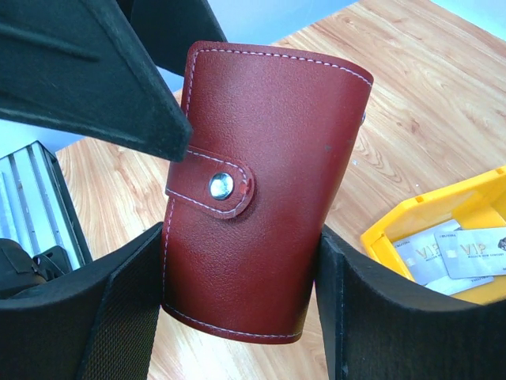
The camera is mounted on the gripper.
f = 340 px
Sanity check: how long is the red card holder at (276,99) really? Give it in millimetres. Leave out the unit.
101
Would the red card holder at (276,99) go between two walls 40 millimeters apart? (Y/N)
N
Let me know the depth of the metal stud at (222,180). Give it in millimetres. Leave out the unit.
115
